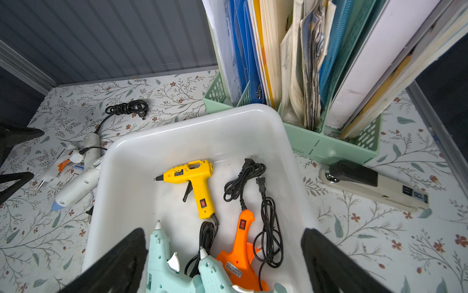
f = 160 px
Prompt: Which direction, left or right, would the yellow glue gun at (x=194, y=172) travel in this view if relocated farther from the gripper on the same side?
Response: Left

Prompt: Of two statements, 'the storage box at (x=135, y=200) is left of the centre' and 'the storage box at (x=135, y=200) is right of the centre', which is true, the first or the second?
Response: The first

